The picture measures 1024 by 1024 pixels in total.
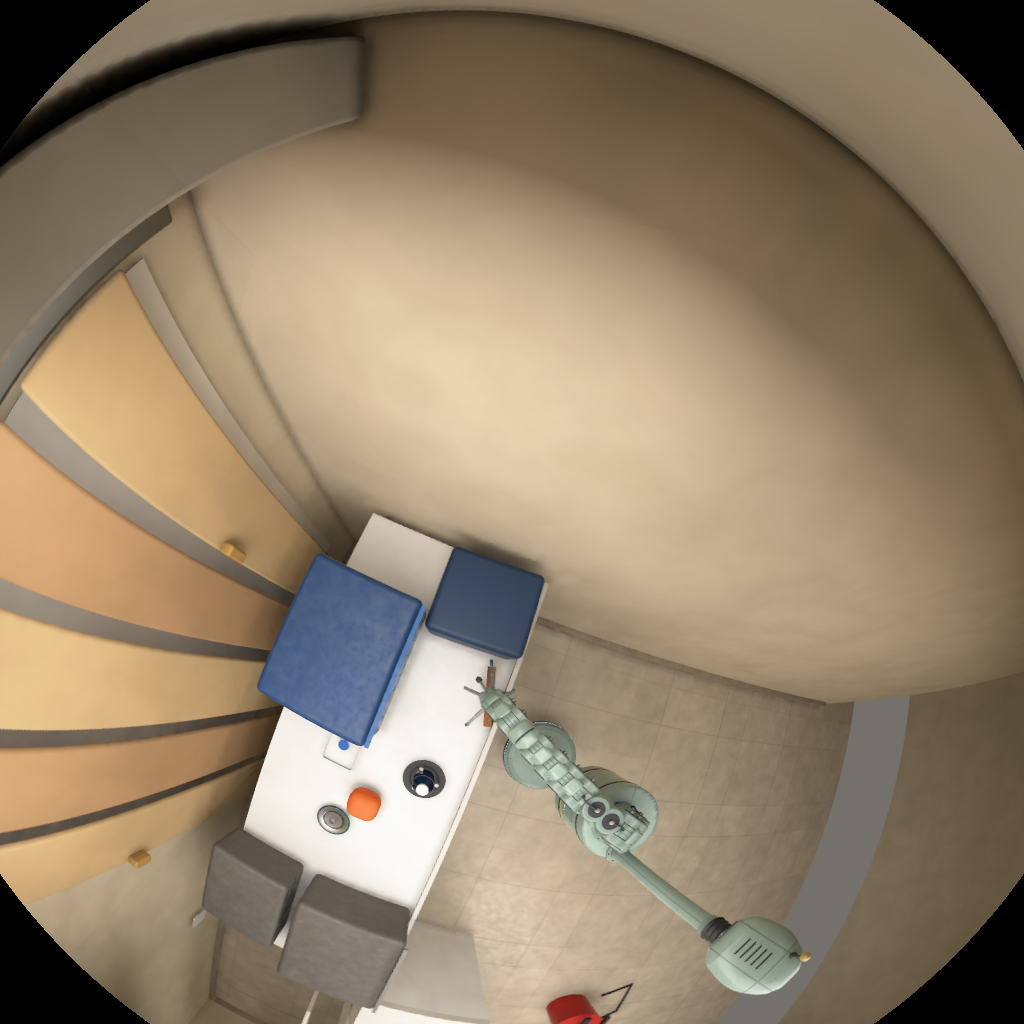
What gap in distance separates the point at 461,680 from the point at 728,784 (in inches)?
104.34

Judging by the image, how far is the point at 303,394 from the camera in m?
1.00

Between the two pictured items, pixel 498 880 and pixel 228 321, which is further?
pixel 498 880

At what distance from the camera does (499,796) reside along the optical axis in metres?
2.01

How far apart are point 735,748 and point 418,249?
363.5 centimetres

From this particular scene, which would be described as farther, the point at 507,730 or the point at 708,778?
the point at 708,778

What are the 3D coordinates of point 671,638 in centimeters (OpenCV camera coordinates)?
(90.0, 71.4, 192.3)

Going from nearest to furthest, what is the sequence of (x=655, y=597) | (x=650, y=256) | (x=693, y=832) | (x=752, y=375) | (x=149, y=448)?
1. (x=650, y=256)
2. (x=752, y=375)
3. (x=149, y=448)
4. (x=655, y=597)
5. (x=693, y=832)

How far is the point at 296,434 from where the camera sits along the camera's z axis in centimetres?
128.3

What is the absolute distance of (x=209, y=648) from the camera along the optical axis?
3.583 feet

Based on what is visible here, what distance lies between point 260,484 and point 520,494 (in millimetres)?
837

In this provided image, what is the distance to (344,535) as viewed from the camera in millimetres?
2249

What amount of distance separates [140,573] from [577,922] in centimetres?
341.8

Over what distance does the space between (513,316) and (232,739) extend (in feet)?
6.39

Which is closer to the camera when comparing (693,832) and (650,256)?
(650,256)

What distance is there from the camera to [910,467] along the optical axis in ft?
1.42

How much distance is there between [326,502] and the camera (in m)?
1.84

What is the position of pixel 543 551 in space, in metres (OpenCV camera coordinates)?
(0.119, 0.149, 1.419)

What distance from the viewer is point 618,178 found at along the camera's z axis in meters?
0.32

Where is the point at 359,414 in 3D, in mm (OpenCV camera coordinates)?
(-440, -281, 1005)

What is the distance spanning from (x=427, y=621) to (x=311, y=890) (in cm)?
133.4

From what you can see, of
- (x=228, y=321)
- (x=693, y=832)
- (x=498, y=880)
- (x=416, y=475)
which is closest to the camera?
(x=228, y=321)

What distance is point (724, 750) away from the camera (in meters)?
2.32
